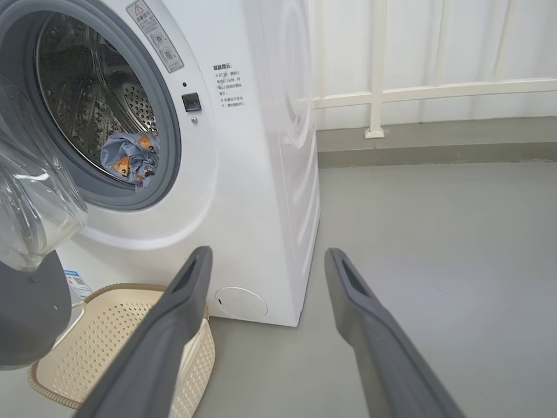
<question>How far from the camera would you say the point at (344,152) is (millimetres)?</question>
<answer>About 1028 mm.</answer>
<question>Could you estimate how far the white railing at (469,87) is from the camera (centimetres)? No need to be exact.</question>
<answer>About 95 cm.</answer>
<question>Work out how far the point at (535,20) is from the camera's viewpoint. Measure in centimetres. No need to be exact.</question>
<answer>About 85 cm.</answer>
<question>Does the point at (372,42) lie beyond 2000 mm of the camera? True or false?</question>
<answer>False.</answer>
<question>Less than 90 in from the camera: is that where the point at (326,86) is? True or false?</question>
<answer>True.</answer>
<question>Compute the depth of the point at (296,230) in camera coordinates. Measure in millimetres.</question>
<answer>About 503 mm.</answer>
